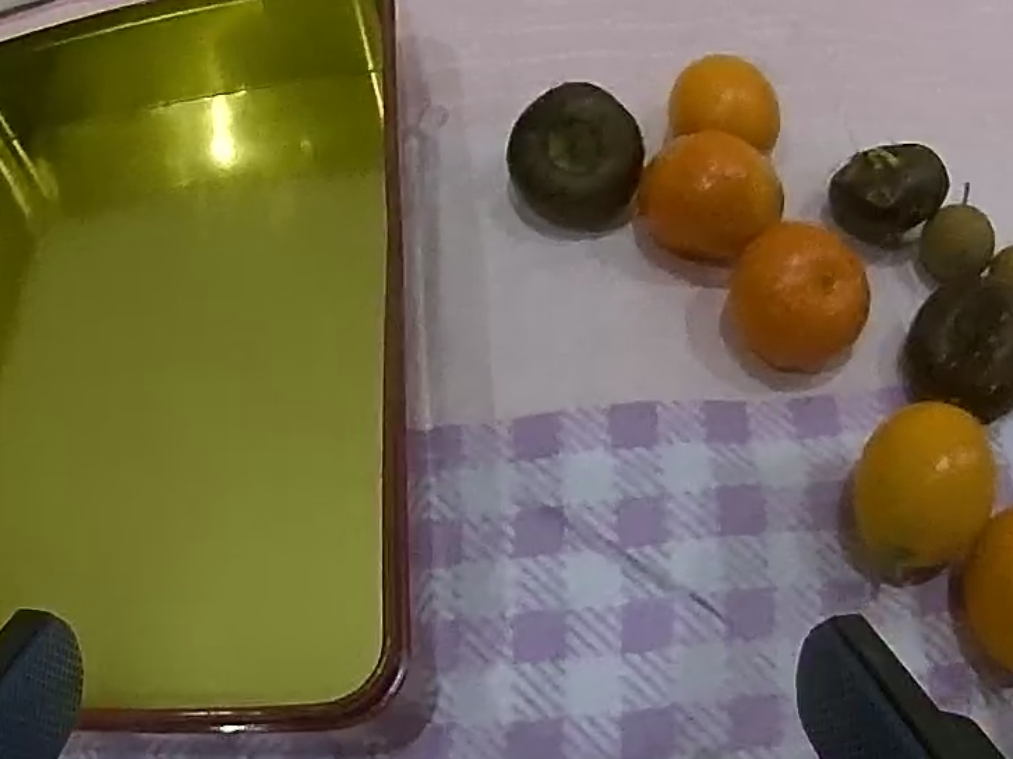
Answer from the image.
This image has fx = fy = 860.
estimated depth of the round dark fruit @ x=576, y=144: 24.0cm.
the round dark fruit @ x=576, y=144 width across: 4.2cm.
estimated 3D distance, the glossy gold metal tin @ x=103, y=377 to the round dark fruit @ x=576, y=144: 15.7cm.
